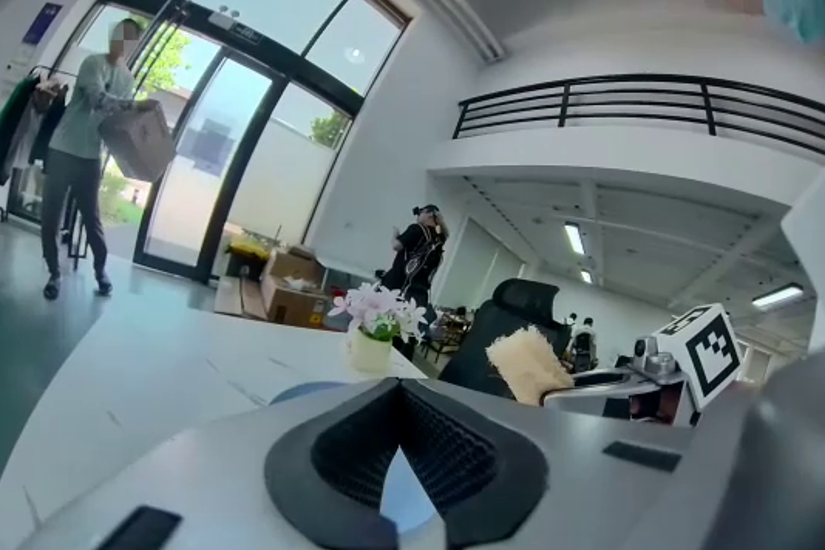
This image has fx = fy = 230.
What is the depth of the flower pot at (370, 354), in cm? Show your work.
Actual size: about 10.1 cm
Edge pixels: (347, 348), (390, 355)
Size in the image = sqrt((390 - 347)^2 + (355 - 348)^2) = 44 px
Distance = focal length * actual size / size in the image = 230 * 10.1 / 44 = 52.8 cm
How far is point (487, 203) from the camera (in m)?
4.034
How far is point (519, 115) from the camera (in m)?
2.521
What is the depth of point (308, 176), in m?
2.542
